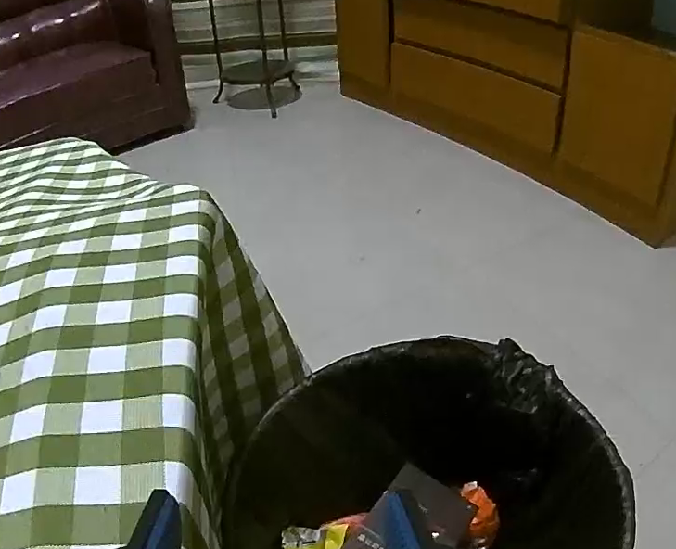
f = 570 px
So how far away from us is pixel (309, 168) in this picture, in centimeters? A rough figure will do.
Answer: About 165 centimetres.
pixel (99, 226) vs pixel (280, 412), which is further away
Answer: Pixel (280, 412).
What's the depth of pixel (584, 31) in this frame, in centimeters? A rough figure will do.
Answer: About 119 centimetres.
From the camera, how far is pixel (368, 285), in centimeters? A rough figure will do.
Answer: About 120 centimetres.
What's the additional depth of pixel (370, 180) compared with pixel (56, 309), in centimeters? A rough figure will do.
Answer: About 135 centimetres.
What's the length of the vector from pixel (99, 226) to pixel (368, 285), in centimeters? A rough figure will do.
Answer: About 94 centimetres.
